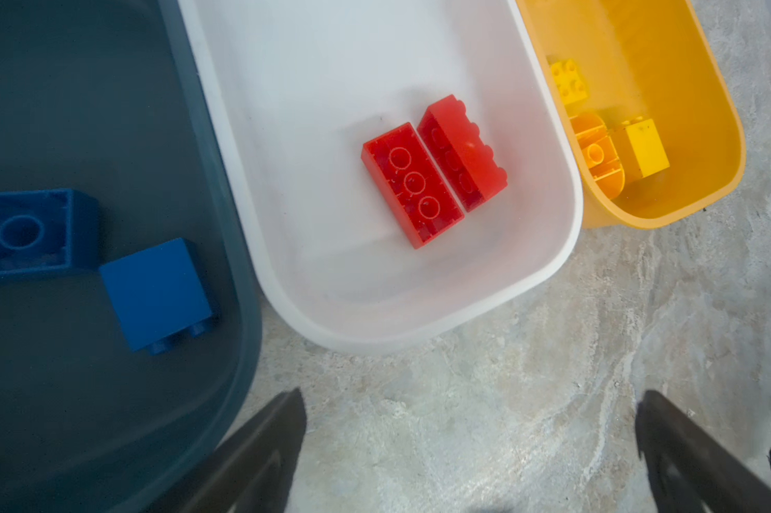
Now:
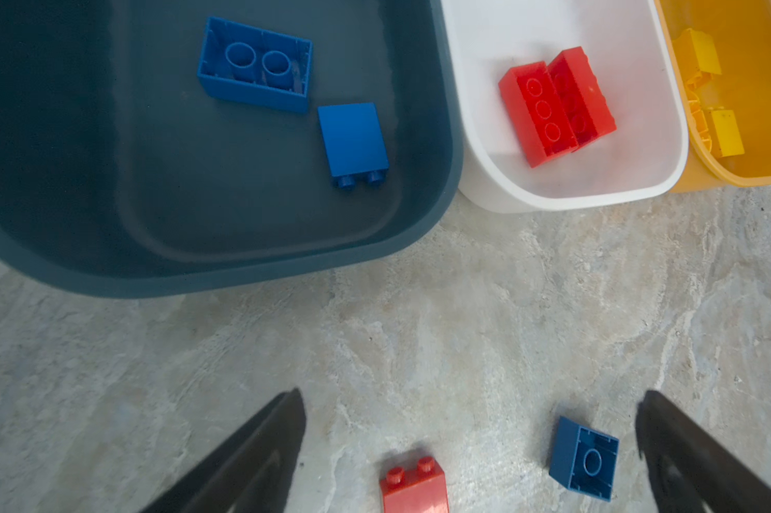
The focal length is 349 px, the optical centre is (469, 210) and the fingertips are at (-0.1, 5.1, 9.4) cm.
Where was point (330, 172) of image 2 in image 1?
[128, 347]
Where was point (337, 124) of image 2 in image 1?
[127, 284]
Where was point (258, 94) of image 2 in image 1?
[4, 278]
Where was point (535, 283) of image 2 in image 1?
[437, 382]
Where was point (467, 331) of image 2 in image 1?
[355, 468]
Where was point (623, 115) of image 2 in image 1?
[517, 163]
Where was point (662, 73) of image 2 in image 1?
[544, 115]
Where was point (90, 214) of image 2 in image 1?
out of view
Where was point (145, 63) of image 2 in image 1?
out of view
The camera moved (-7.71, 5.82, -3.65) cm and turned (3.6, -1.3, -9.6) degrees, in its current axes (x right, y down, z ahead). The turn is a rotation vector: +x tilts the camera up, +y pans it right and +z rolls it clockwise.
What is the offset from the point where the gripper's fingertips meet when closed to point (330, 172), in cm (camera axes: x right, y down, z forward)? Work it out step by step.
Match in image 1: (128, 347)
Lens distortion: small
Corrected for the turn = (128, 347) rotated by (-3.6, 1.3, 9.6) degrees = (116, 311)
Parallax in x = 116 − 330 = -214 px
Pixels from centre = 116 − 469 = -353 px
Depth = (focal length × move right − pixels from centre × move ahead) ÷ parallax = (349 × (-7.71) − (-353) × (-3.65)) ÷ (-214) = (-2690.79 − 1288.45) ÷ (-214) = -3979.24 ÷ (-214) = 18.6 cm
Right of the camera = (x − centre x) × depth ÷ focal length = (330 − 469) × 18.6 ÷ 349 = -7.4 cm
Down from the camera = (y − centre y) × depth ÷ focal length = (172 − 210) × 18.6 ÷ 349 = -2.0 cm
Offset = (right, down, depth) − fingertips = (-7.4, -2.0, 18.6) − (-0.1, 5.1, 9.4) = (-7.3, -7.1, 9.2) cm
If I closed now, would that point be between the fingertips? no
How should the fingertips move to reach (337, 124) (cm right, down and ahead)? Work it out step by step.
Match in image 1: (127, 284)
Lens distortion: small
Corrected for the turn = (127, 284) rotated by (-3.6, 1.3, 9.6) degrees = (130, 248)
Parallax in x = 130 − 337 = -207 px
Pixels from centre = 130 − 469 = -339 px
Depth = (focal length × move right − pixels from centre × move ahead) ÷ parallax = (349 × (-7.71) − (-339) × (-3.65)) ÷ (-207) = (-2690.79 − 1237.35) ÷ (-207) = -3928.14 ÷ (-207) = 19.0 cm
Right of the camera ≈ -7.2 cm
Down from the camera ≈ -4.4 cm
Offset = (right, down, depth) − fingertips = (-7.2, -4.4, 19.0) − (-0.1, 5.1, 9.4) = (-7.1, -9.5, 9.6) cm
If I closed now, would that point be between the fingertips? no
